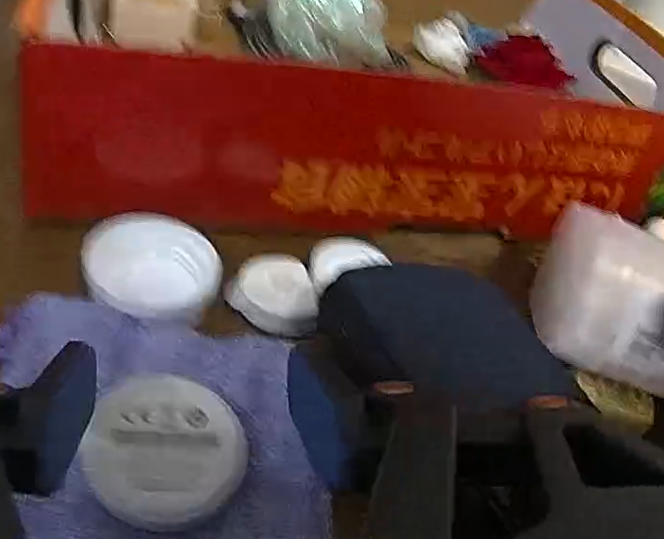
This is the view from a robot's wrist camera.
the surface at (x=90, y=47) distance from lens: 0.188 m
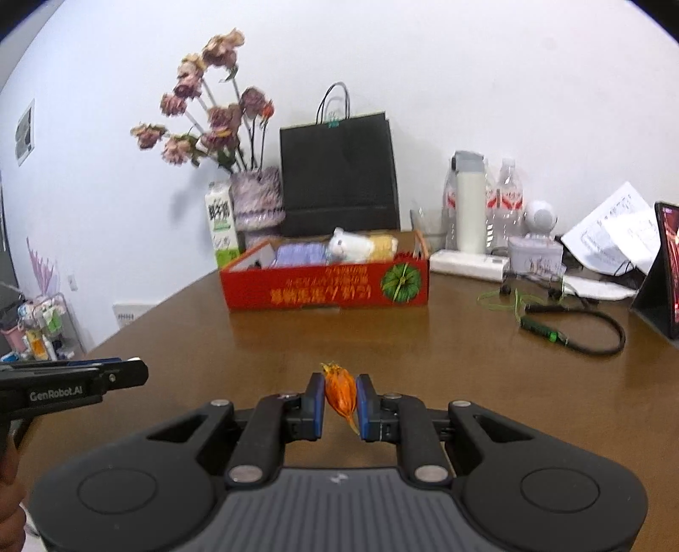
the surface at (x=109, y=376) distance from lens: 0.128 m
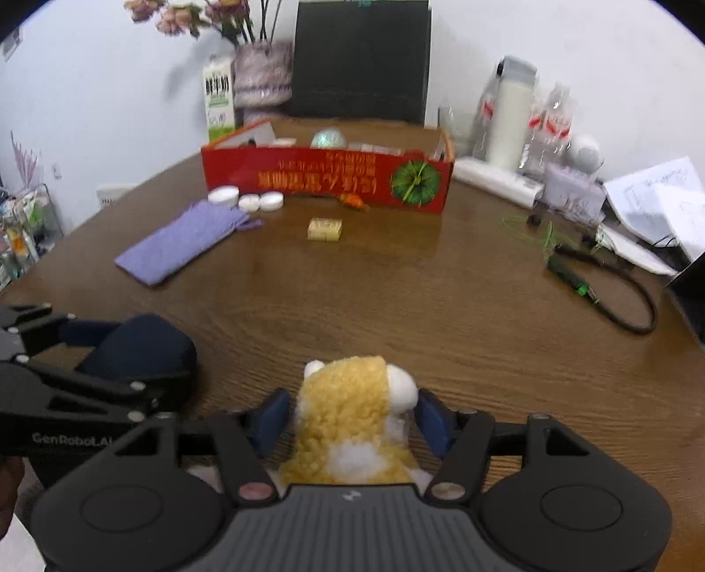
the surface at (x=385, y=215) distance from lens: 0.367 m
